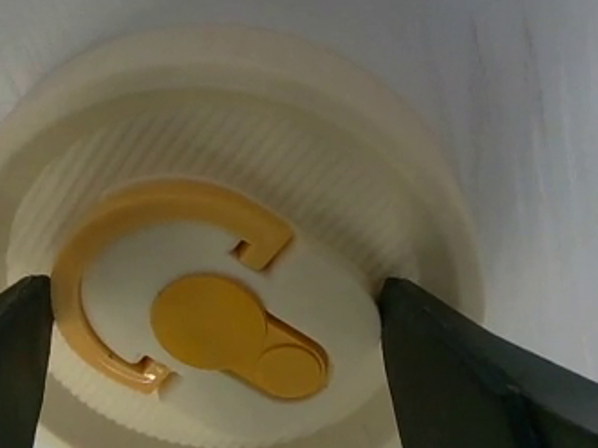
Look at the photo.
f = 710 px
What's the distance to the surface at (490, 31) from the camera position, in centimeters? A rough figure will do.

It's 14cm away.

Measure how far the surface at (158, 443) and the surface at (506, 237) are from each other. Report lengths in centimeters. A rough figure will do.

About 9cm, straight-line.

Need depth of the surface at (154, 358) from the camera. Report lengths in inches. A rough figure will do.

The surface at (154, 358) sits about 6in away.

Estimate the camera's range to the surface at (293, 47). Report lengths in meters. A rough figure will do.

About 0.13m.

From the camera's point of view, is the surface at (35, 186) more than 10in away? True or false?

false

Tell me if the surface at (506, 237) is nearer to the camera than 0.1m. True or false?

false

